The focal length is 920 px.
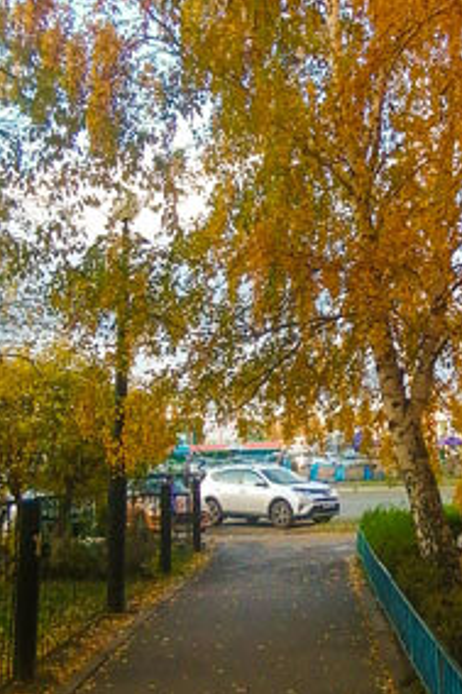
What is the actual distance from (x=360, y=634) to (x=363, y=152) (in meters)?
5.22

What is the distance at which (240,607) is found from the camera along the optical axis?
12045 mm

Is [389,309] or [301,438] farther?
[301,438]

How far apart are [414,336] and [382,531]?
589cm

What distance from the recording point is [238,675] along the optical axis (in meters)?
8.35

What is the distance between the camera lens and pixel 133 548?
597 inches

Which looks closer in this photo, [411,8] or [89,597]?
[411,8]

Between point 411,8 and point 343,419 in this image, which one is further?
point 343,419

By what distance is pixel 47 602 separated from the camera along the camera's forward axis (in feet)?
38.9

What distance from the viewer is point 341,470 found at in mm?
44436

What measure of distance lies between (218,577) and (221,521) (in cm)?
1041

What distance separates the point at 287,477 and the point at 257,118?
62.5ft

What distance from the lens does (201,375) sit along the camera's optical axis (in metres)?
8.43

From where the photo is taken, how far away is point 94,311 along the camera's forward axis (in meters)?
8.25

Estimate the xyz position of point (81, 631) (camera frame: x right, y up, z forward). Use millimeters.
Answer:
(-1627, -3132, 10638)

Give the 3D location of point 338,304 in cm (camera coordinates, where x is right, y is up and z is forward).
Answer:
(93, 37, 789)

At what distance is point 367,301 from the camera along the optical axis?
7.41 meters

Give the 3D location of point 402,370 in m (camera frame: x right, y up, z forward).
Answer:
(1.69, -0.22, 9.05)

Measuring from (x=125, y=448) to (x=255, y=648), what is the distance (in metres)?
2.40

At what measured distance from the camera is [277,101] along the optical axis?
6961 mm

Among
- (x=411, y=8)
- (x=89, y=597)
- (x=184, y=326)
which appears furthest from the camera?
(x=89, y=597)

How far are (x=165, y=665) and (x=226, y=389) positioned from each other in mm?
2647

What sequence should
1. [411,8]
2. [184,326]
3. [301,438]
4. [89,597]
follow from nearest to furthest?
1. [411,8]
2. [184,326]
3. [301,438]
4. [89,597]
